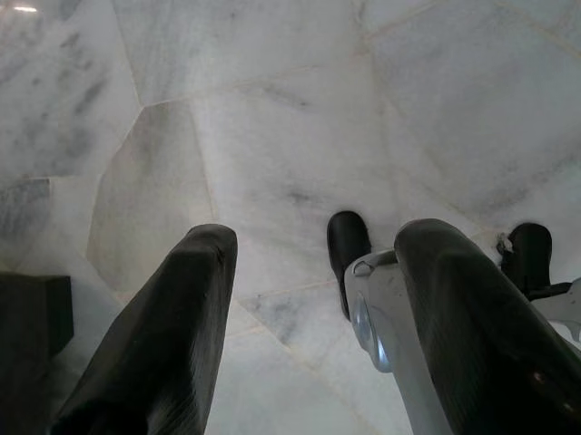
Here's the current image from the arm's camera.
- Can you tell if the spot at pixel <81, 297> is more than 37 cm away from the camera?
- Yes.
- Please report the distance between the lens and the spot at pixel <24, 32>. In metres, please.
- 0.634 m.
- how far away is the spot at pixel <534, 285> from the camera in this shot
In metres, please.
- 0.599 m.
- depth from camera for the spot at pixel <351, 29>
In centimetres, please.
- 59.5 cm.
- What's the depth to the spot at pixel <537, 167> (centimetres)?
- 59.2 cm.
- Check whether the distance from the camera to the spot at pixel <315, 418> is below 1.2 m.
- Yes.
